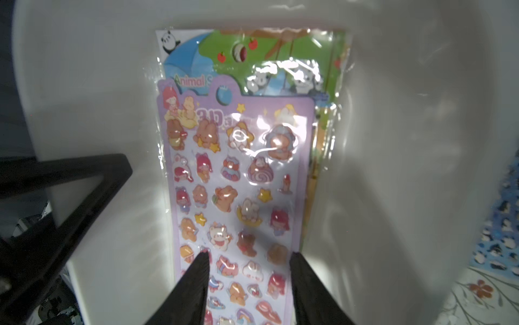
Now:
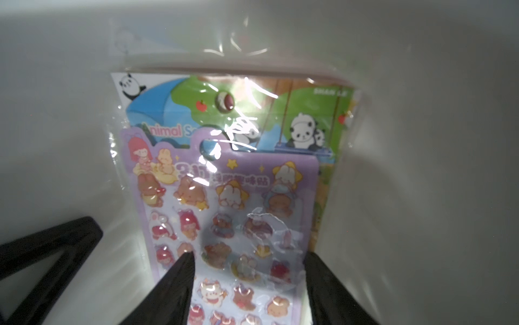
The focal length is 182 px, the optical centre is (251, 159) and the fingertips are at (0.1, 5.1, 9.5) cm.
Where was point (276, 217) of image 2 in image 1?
[277, 159]
